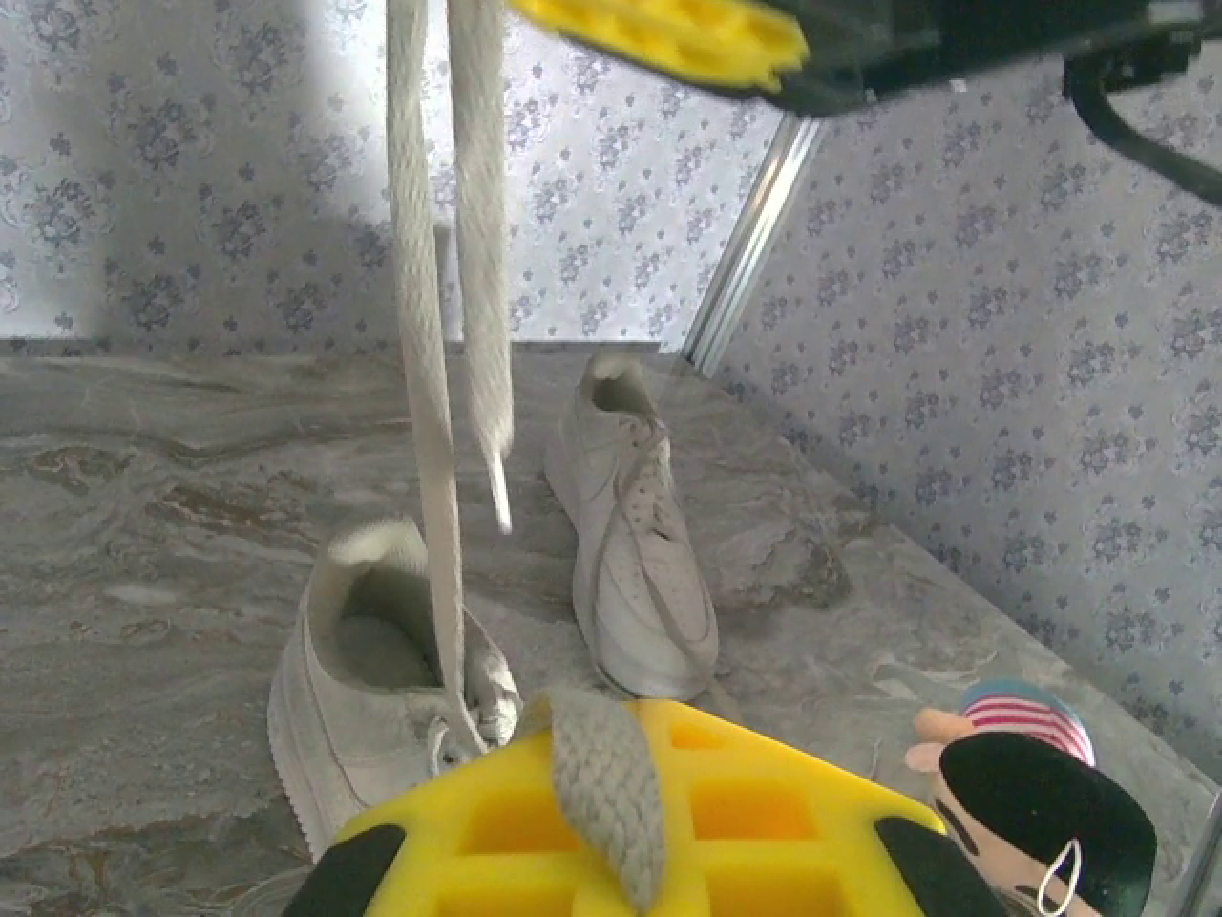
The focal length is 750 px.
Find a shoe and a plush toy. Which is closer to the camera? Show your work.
Shoe: at (642, 602), depth: about 45.9 cm
Plush toy: at (1051, 830), depth: about 38.6 cm
Comparison: 38.6 < 45.9
Closer to the camera: plush toy
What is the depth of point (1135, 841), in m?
0.385
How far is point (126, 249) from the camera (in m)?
0.550
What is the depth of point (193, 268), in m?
0.586
